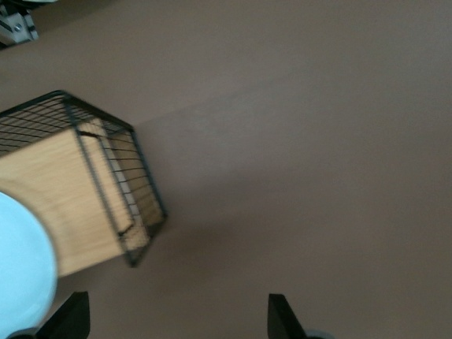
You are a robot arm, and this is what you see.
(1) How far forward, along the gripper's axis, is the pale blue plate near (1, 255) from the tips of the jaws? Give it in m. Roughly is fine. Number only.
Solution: 0.18
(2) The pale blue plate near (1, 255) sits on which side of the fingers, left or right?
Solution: left
